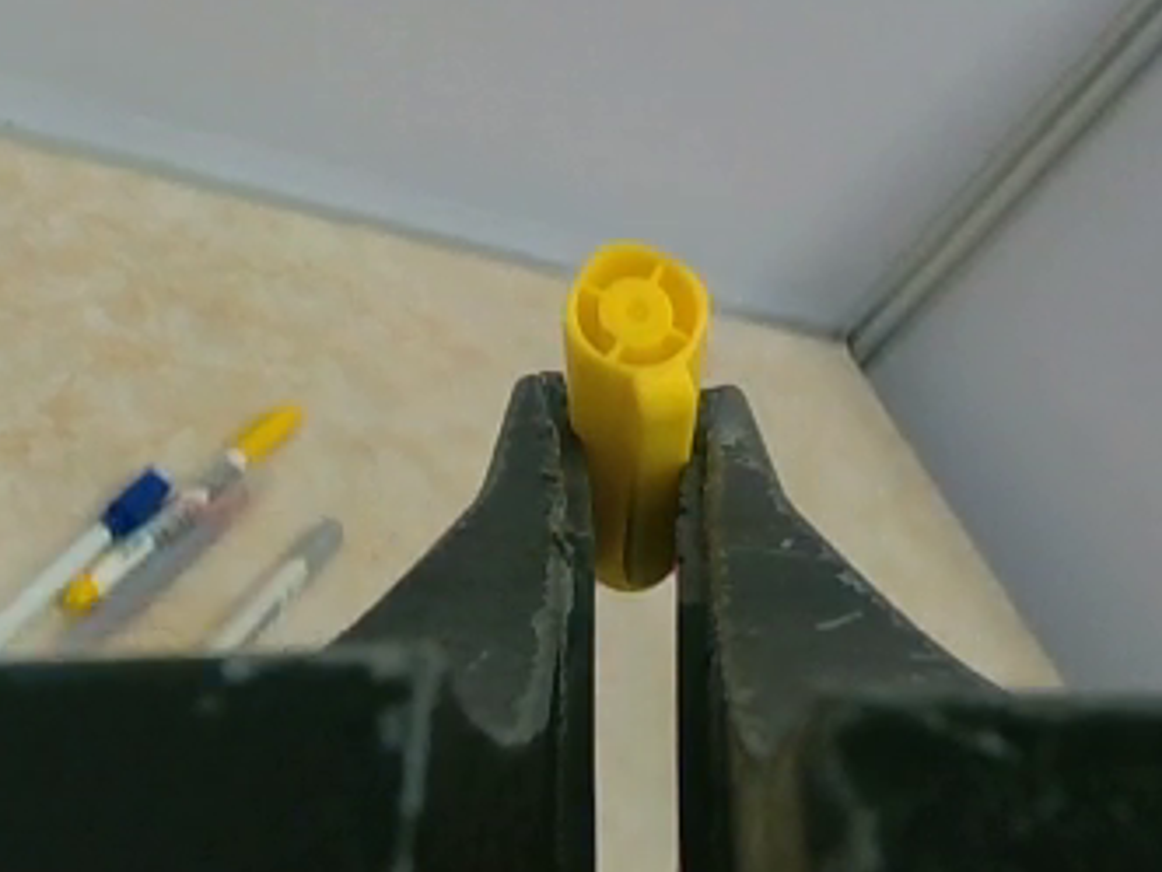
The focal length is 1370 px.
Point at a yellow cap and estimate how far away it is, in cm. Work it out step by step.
Location: (635, 327)
Opposite edges: (570, 408), (695, 424)
Size in the image = √((695 - 570)² + (424 - 408)²) = 126 px
True size ≈ 1.1 cm
Distance = focal length · true size / size in the image = 1370 · 1.1 / 126 = 12.0 cm
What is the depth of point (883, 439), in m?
0.903
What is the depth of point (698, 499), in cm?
11.0
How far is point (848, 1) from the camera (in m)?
0.798
